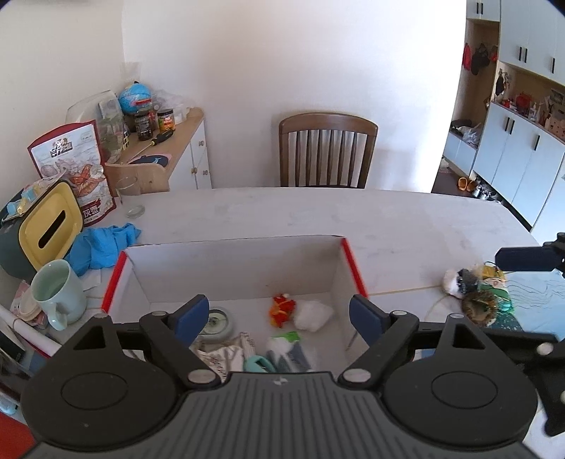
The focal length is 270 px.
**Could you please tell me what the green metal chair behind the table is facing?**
The chair is brown wood, not green metal; it faces the table.

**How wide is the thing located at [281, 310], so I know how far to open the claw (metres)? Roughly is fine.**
Approximately 0.03 meters

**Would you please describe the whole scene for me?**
A white table holds an open white box with red edges and a mix of small items inside, with a mug, a blue cloth and a bag on the left and a small pile of colourful items on the right. Black gripper parts cover the bottom of the view. Behind the table are a wooden chair, a wooden-topped cabinet with jars, and white cupboards along the right side.

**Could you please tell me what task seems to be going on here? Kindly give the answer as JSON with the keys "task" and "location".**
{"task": "sorting or packing small items using an open box", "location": "white table"}

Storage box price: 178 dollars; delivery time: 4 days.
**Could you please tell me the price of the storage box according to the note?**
The storage box is priced at 178 dollars.

